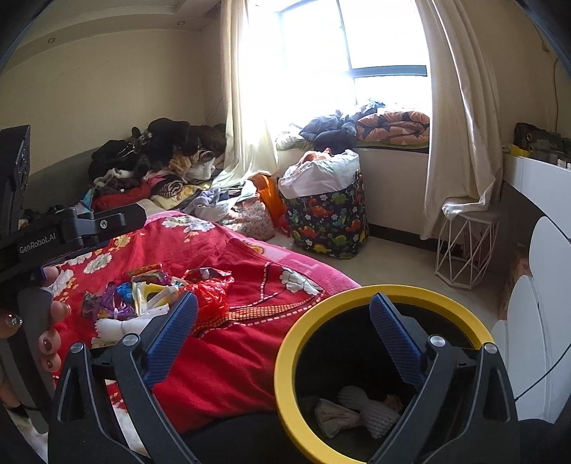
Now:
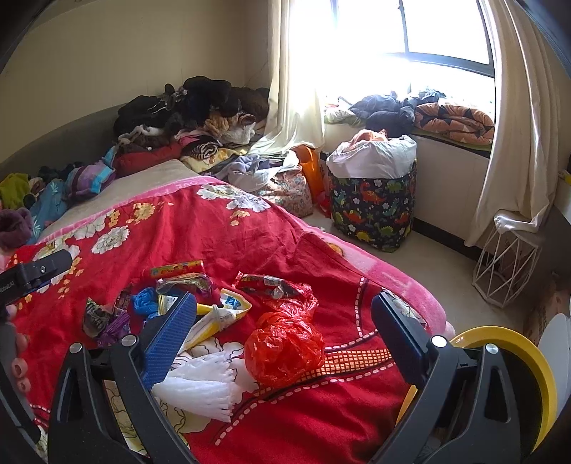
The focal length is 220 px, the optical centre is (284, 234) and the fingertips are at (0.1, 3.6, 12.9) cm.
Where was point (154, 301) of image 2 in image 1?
[129, 287]
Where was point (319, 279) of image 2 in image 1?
[237, 266]
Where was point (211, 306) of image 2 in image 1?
[164, 286]
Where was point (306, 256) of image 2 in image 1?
[229, 253]
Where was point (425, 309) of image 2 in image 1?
[329, 282]
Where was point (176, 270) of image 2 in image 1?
[144, 269]
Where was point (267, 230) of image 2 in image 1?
[208, 241]
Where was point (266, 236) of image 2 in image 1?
[206, 245]
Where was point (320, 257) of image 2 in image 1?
[239, 252]
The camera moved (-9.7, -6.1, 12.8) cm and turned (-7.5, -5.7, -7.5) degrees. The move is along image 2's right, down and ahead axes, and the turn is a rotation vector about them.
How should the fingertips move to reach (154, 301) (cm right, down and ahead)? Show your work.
Same point in image 1: (129, 287)
Lens distortion: large, but it has little effect on this depth
Without the rotation = (129, 287) rotated by (7.5, 5.7, 7.5) degrees = (159, 237)
Shift in y = 237 - 301 = -64 px
Pixels from centre = 237 - 234 = 3 px
Depth = (focal length × move down - pixels from centre × move ahead) / shift = (220 × (-6.1) - 3 × 12.8) / (-64) = (-1342 - 38.4) / (-64) = -1380.4 / (-64) = 21.6 cm
Right of the camera ≈ -15.3 cm
Down from the camera ≈ 7.9 cm
From the fingertips = (right, down, depth) - fingertips = (-15.3, 7.9, 21.6) - (0.1, 3.6, 12.9) = (-15.4, 4.3, 8.7) cm
Between the fingers? no
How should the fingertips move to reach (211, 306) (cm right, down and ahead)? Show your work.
Same point in image 1: (164, 286)
Lens distortion: large, but it has little effect on this depth
Without the rotation = (164, 286) rotated by (7.5, 5.7, 7.5) degrees = (189, 241)
Shift in y = 241 - 306 = -65 px
Pixels from centre = 241 - 234 = 7 px
Depth = (focal length × move down - pixels from centre × move ahead) / shift = (220 × (-6.1) - 7 × 12.8) / (-65) = (-1342 - 89.6) / (-65) = -1431.6 / (-65) = 22.0 cm
Right of the camera ≈ -7.9 cm
Down from the camera ≈ 7.9 cm
From the fingertips = (right, down, depth) - fingertips = (-7.9, 7.9, 22.0) - (0.1, 3.6, 12.9) = (-8.0, 4.3, 9.1) cm
Between the fingers? no
